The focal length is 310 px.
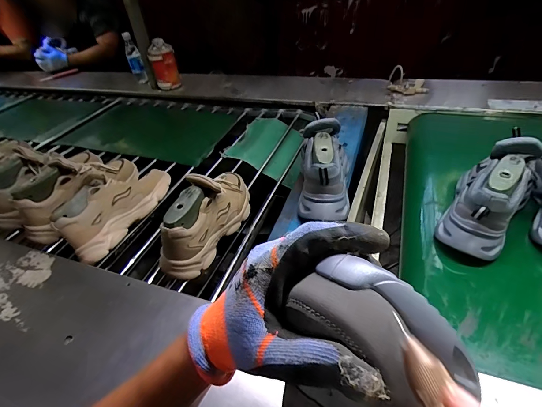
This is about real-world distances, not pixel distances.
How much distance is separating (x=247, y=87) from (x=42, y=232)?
0.883 m

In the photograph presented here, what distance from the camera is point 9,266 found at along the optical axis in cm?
62.5

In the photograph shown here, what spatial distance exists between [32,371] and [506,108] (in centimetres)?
135.5

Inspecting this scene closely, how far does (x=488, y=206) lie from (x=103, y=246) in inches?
28.54

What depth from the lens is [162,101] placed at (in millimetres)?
1301

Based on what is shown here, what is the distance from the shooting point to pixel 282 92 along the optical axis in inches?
49.06

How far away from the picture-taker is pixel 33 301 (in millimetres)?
567

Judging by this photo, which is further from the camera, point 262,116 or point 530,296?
point 262,116

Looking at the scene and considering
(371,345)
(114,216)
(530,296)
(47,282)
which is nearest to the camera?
(371,345)

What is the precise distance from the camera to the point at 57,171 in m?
0.701

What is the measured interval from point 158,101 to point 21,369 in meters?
1.057

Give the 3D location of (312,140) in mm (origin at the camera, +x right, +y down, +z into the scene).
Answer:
(89, -134, 646)

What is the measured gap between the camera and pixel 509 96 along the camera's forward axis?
98.9 cm

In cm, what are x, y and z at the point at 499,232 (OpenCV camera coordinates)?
(39.1, 5.0, 52.4)

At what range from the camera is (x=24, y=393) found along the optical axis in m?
0.553

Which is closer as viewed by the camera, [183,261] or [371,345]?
[371,345]

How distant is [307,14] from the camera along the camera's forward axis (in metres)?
2.244

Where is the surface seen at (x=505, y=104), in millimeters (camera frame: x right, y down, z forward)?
(732, -308, 954)

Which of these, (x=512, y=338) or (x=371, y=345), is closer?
(x=371, y=345)

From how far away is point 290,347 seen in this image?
16.5 centimetres

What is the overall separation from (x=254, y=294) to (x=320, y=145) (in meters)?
0.476

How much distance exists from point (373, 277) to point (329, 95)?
107.5 centimetres

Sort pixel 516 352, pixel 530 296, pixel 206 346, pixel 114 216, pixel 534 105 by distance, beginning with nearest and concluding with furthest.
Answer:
pixel 206 346
pixel 516 352
pixel 530 296
pixel 114 216
pixel 534 105
